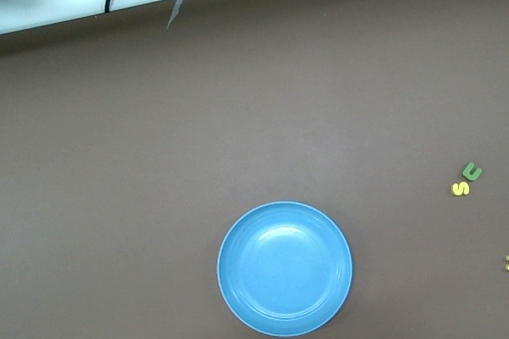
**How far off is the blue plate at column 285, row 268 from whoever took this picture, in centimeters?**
58.3

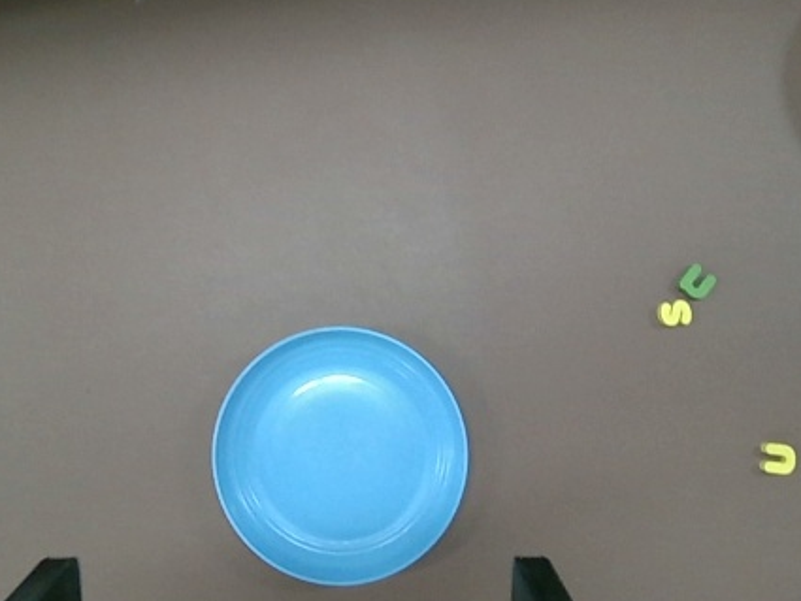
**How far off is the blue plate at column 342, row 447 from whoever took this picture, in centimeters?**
58.1

